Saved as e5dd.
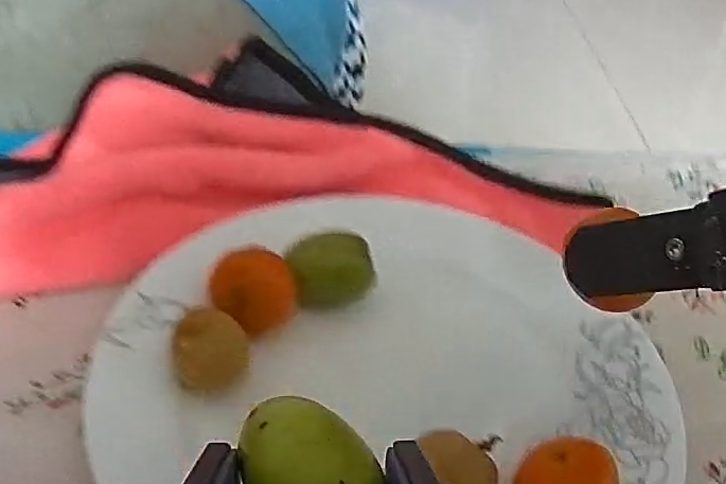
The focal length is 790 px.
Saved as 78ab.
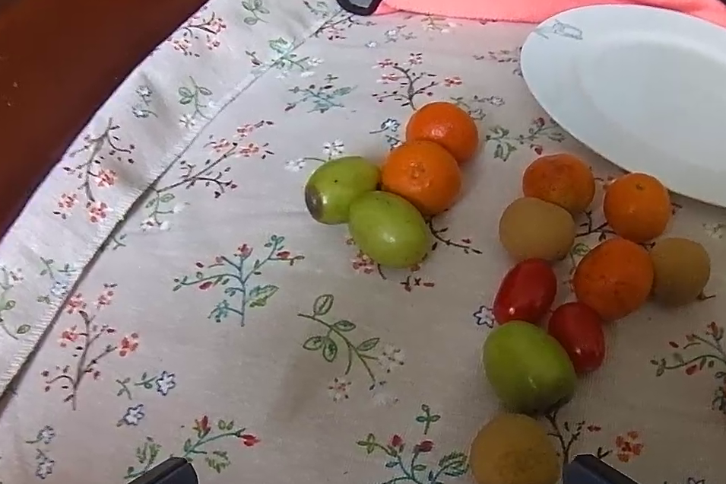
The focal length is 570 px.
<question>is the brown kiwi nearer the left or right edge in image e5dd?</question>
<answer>left</answer>
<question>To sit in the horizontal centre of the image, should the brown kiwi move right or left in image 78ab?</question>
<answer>left</answer>
